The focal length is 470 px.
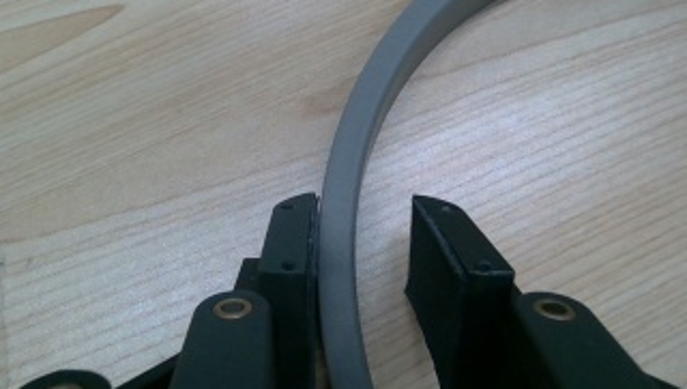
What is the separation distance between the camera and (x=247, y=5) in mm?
136

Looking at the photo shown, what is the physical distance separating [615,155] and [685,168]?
0.02 meters

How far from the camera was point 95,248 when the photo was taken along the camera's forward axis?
11.1 cm

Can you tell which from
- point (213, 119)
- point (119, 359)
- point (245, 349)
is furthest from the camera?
point (213, 119)

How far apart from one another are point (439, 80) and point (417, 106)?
0.034 feet

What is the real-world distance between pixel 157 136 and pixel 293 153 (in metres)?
0.04

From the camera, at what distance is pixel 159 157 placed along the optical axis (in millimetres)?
119

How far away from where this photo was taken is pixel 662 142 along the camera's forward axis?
12.7 cm

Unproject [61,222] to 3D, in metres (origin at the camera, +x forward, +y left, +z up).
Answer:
(0.112, 0.070, -0.007)

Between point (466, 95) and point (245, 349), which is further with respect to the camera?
point (466, 95)

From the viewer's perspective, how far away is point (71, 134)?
120 millimetres

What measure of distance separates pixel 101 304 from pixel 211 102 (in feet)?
0.19

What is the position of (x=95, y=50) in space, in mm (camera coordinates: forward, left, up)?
(129, 70, 40)

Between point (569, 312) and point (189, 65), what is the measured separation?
0.11m

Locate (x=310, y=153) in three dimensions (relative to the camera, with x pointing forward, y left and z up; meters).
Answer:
(0.121, 0.009, 0.010)

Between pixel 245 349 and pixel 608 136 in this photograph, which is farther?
pixel 608 136

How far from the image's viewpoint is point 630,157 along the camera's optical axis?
125mm

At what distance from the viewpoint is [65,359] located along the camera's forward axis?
0.10 meters

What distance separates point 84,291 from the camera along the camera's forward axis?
10.7cm

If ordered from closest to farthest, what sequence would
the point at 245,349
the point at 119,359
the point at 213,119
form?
the point at 245,349
the point at 119,359
the point at 213,119

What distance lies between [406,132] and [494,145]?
0.02m

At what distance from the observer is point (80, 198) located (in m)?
0.12
